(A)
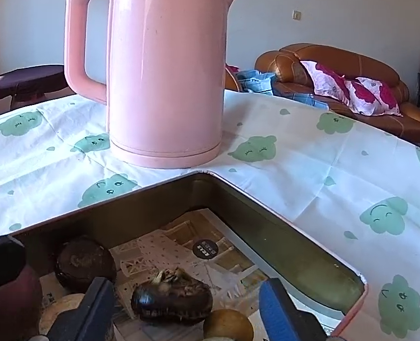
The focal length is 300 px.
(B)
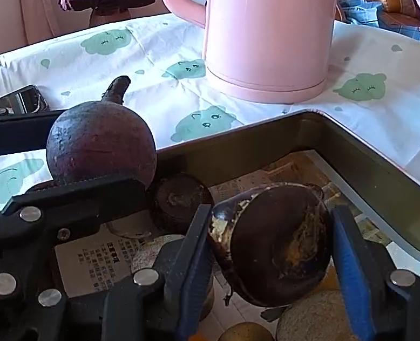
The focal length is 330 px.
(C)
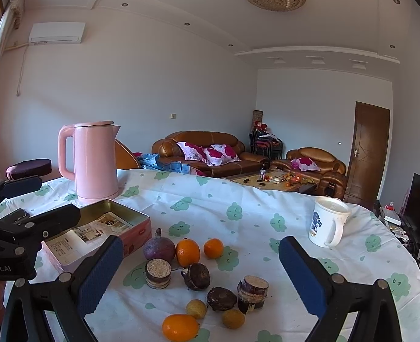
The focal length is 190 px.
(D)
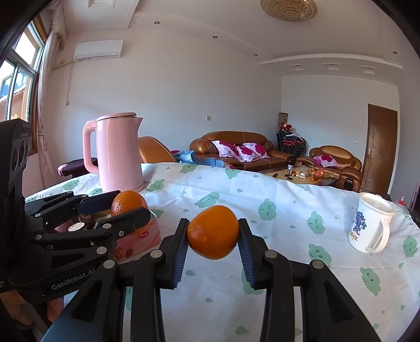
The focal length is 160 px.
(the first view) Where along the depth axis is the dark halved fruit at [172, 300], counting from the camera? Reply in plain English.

Seen from the camera, the dark halved fruit at [172, 300] lies at a depth of 0.143 metres.

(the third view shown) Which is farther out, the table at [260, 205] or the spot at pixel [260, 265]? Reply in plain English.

For the table at [260, 205] versus the spot at pixel [260, 265], the deeper object is the table at [260, 205].

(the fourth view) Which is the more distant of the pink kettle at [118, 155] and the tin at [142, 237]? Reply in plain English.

Ranking the pink kettle at [118, 155] and the tin at [142, 237] by depth, the farther comes out as the pink kettle.

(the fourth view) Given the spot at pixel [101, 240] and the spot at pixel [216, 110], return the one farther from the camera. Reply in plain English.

Between the spot at pixel [101, 240] and the spot at pixel [216, 110], the greater distance from the camera belongs to the spot at pixel [216, 110].

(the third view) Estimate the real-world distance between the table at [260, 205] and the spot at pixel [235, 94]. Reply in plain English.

The distance from the table at [260, 205] to the spot at pixel [235, 94] is 4.042 metres.

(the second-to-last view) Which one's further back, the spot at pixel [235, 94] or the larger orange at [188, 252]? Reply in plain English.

Of the spot at pixel [235, 94] and the larger orange at [188, 252], the one sitting further away is the spot at pixel [235, 94].

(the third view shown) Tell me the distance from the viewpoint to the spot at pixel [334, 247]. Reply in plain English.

Looking through the camera, the spot at pixel [334, 247] is about 0.339 metres away.

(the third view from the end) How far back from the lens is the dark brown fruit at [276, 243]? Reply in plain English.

Along the camera's viewing axis, the dark brown fruit at [276, 243] is 0.097 metres out.

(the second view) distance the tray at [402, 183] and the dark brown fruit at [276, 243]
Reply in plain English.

The tray at [402, 183] and the dark brown fruit at [276, 243] are 0.115 metres apart.

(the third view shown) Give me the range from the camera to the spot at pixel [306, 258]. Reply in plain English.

The range from the camera to the spot at pixel [306, 258] is 0.081 metres.

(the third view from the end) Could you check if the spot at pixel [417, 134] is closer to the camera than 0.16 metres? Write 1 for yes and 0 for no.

0

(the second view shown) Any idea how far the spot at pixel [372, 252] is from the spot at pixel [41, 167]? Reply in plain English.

The spot at pixel [372, 252] and the spot at pixel [41, 167] are 0.232 metres apart.

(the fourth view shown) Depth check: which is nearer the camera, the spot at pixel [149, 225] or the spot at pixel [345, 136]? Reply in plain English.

Of the spot at pixel [149, 225] and the spot at pixel [345, 136], the one in front from the camera's view is the spot at pixel [149, 225].

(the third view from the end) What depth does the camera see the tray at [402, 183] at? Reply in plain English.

The z-distance from the camera to the tray at [402, 183] is 0.167 metres.

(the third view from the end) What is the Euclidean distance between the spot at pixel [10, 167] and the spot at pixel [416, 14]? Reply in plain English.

The vector from the spot at pixel [10, 167] to the spot at pixel [416, 14] has a length of 2.475 metres.

